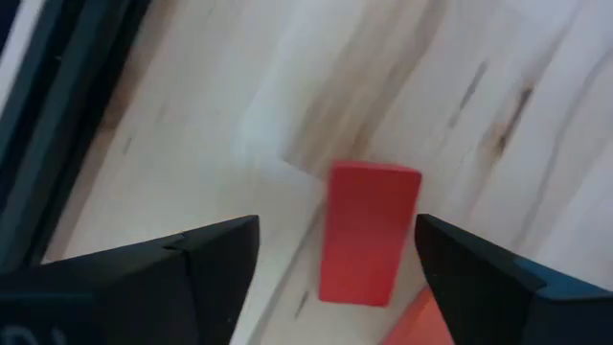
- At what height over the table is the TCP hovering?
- 1.5 centimeters
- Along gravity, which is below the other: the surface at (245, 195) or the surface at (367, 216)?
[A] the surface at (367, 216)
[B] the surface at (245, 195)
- [B]
